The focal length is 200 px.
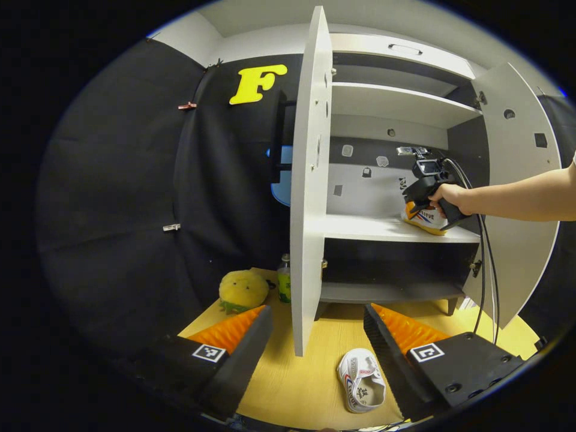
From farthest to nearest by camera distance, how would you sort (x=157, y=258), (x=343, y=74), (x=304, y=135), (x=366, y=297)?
(x=157, y=258), (x=343, y=74), (x=366, y=297), (x=304, y=135)

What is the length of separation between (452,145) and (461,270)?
1.678ft

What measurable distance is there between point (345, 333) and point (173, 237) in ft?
2.859

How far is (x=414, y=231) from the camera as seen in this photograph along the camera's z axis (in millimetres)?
420

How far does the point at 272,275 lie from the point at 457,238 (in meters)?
0.709

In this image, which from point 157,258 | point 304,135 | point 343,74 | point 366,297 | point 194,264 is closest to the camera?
point 304,135

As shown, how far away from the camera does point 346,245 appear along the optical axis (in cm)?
67.5

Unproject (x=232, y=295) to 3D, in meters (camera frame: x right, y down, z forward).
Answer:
(-0.187, 0.286, 0.552)

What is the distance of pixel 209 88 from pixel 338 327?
54.88 inches

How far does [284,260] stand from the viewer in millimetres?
567

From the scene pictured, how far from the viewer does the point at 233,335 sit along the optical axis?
9.9 centimetres

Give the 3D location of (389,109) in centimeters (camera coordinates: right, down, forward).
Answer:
(31.8, -41.0, 47.9)

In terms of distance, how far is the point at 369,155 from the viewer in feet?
1.976

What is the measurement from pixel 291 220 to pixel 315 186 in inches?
3.00

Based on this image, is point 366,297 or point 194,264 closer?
point 366,297

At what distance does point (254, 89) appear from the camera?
0.770m

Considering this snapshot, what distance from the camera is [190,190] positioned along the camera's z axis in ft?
2.875

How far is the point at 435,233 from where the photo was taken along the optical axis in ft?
1.220

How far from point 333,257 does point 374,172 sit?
386mm

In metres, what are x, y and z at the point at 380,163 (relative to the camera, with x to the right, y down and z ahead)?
(0.322, -0.215, 0.597)

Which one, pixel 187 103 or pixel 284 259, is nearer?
pixel 284 259

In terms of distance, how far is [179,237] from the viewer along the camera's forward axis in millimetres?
867
